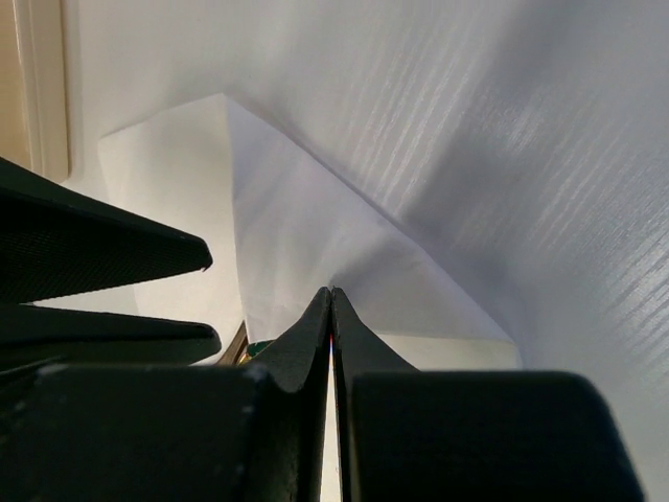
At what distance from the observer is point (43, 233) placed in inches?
4.04

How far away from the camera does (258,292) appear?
0.178 meters

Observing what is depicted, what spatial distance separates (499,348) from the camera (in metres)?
0.138

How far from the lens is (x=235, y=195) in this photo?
0.176 meters

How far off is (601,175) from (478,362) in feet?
0.236

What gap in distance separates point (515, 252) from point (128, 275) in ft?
0.397

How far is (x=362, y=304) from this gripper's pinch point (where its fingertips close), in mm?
15

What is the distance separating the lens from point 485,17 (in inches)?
4.55

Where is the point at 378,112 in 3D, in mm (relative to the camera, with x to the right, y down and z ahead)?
(15, -47, 138)

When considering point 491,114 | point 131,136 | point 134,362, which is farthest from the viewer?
point 131,136

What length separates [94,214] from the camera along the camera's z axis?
105 mm

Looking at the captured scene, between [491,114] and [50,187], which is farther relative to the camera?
[491,114]

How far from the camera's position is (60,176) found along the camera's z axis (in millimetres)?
232

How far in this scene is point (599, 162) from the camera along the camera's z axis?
112mm

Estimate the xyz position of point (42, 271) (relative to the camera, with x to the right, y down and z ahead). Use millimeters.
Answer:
(-82, 6, 113)

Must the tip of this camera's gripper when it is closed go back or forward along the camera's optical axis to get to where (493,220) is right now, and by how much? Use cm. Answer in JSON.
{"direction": "back", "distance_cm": 2.0}

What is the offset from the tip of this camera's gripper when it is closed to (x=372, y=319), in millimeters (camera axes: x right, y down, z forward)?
(17, 8, 6)

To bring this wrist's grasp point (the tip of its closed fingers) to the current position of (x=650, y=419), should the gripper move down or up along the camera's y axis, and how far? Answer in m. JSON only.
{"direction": "down", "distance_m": 0.033}

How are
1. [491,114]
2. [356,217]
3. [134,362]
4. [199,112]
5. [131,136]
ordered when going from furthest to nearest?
[131,136] → [199,112] → [356,217] → [491,114] → [134,362]

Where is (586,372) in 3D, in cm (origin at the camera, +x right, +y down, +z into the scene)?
(7.9, 3.9, 12.8)

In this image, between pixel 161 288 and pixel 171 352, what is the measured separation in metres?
0.131

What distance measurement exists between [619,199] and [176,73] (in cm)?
17.4

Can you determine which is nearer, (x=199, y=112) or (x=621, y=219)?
(x=621, y=219)

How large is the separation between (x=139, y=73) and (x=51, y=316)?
0.144 metres

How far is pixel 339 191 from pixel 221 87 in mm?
69

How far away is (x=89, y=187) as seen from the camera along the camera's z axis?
23.3 cm
